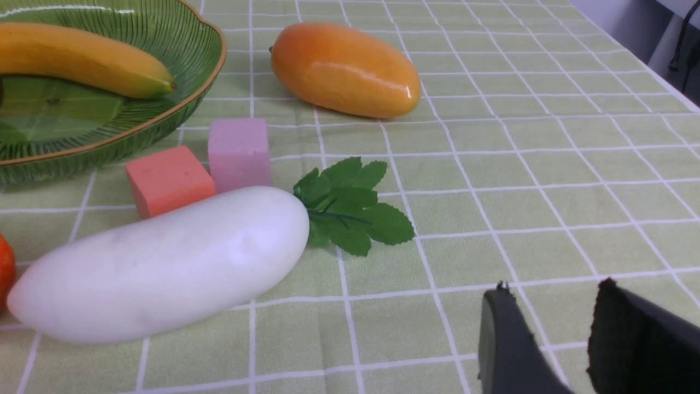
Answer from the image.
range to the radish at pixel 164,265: 20.3 cm.
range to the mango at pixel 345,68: 35.4 cm.
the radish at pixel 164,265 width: 4.9 cm.
